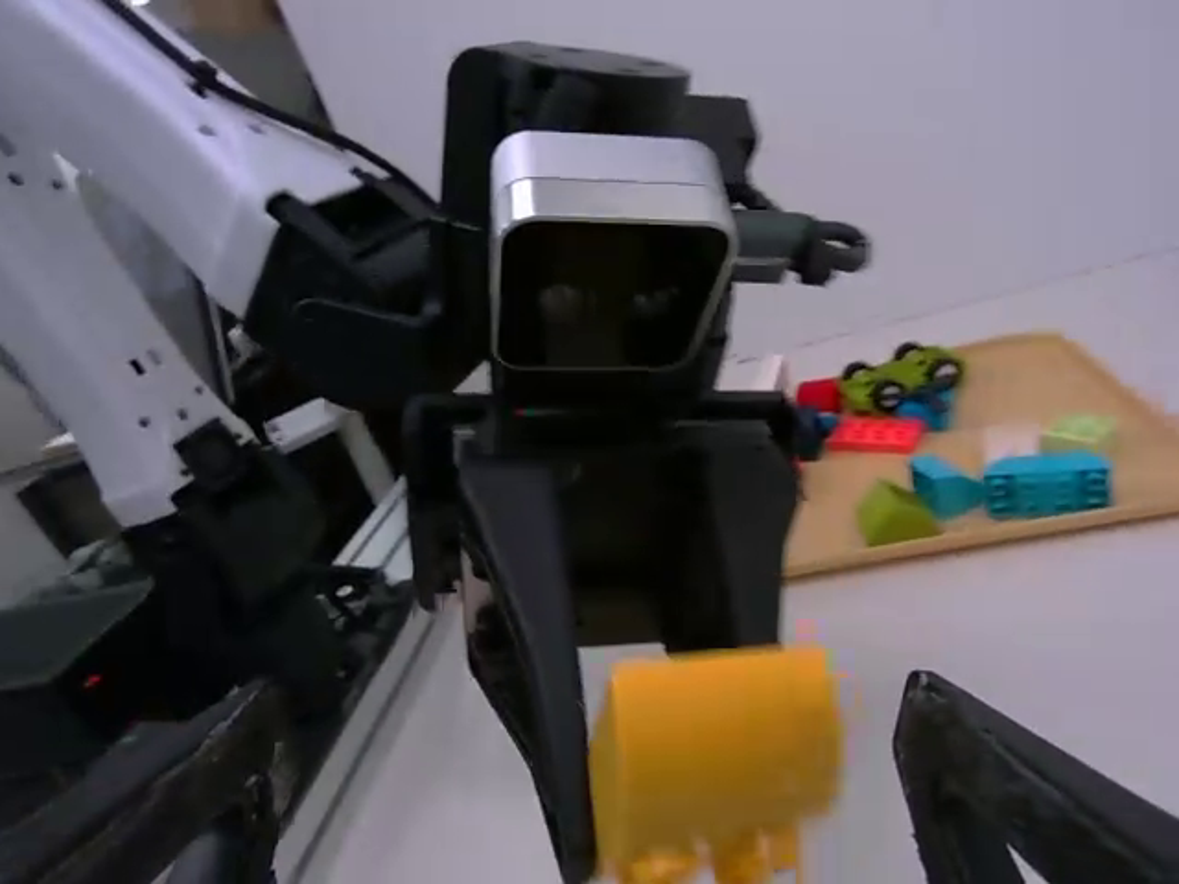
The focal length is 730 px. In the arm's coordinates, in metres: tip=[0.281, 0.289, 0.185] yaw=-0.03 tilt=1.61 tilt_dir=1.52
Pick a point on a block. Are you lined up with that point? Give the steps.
Block: at (723, 746)
Going straight down, the gripper lands at: (602, 727)
Offset right in the image: about 0.015 m
Offset up in the image: about -0.003 m
Image right, in the arm's axes = (cos(yaw), sin(yaw)) = (cos(-0.03), sin(-0.03)) = (1.000, -0.030)
Image up, in the arm's axes = (-sin(yaw), cos(yaw)) = (0.030, 1.000)
Move = offset right * image right + offset up * image up = 0.015 * (1.000, -0.030) + (-0.003) * (0.030, 1.000) = (0.015, -0.003) m
Target = tip + move = (0.281, 0.289) + (0.015, -0.003) = (0.296, 0.286) m
Distance to move = sqrt(0.015^2 + (-0.003)^2) = 0.015 m
Lined up (within 0.02 m)? 0.015 < 0.02, so yes
